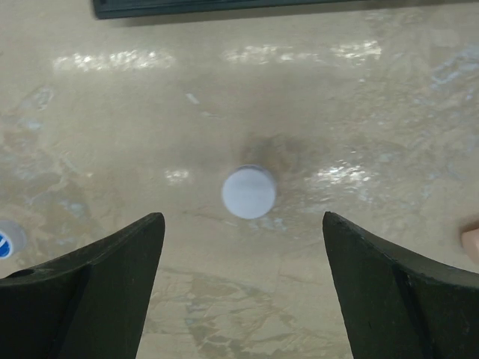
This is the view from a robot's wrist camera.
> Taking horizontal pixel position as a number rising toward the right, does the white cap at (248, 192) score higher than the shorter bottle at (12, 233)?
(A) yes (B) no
A
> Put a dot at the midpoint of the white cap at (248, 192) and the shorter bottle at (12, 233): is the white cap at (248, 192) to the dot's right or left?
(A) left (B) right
B
